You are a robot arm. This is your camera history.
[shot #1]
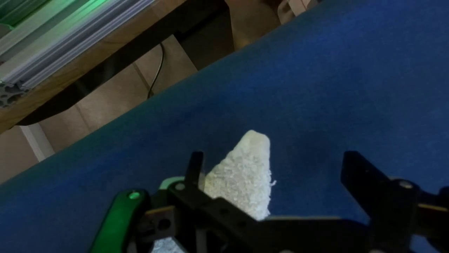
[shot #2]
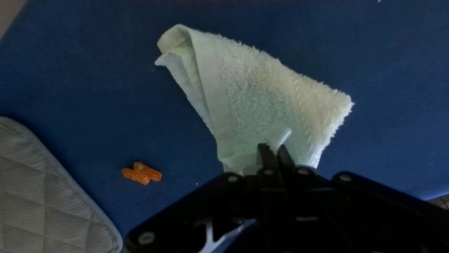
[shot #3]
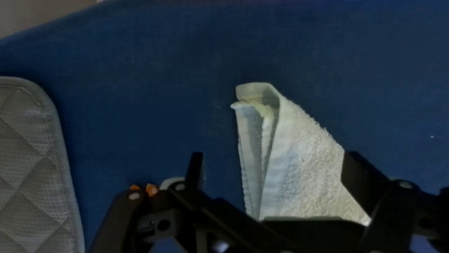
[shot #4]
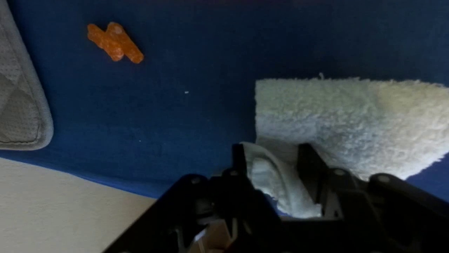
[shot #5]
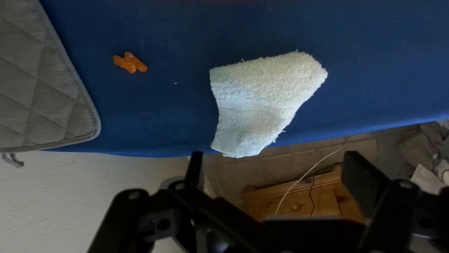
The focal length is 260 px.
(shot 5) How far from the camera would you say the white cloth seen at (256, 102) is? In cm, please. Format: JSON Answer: {"answer_cm": 29.2}
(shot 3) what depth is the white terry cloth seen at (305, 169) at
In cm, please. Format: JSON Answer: {"answer_cm": 22.0}
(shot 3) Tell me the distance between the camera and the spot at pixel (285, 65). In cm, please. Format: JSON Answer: {"answer_cm": 21.3}
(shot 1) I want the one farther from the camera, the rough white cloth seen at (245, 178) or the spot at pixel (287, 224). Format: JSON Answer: {"answer": "rough white cloth seen at (245, 178)"}
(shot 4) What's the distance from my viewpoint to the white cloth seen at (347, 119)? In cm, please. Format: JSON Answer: {"answer_cm": 14.2}
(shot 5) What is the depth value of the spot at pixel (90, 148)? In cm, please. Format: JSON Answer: {"answer_cm": 39.5}
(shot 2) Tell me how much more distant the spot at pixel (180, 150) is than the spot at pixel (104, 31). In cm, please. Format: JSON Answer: {"answer_cm": 4.4}
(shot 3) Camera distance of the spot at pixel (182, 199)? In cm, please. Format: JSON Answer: {"answer_cm": 10.6}
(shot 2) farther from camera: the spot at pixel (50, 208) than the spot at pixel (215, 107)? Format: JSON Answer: {"answer": true}
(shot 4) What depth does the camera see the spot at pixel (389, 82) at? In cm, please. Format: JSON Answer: {"answer_cm": 15.0}
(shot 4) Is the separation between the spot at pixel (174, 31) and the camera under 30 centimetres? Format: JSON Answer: {"answer": true}
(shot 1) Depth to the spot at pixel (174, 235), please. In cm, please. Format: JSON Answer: {"answer_cm": 11.5}
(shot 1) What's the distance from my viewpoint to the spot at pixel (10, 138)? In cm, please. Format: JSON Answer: {"answer_cm": 99.7}
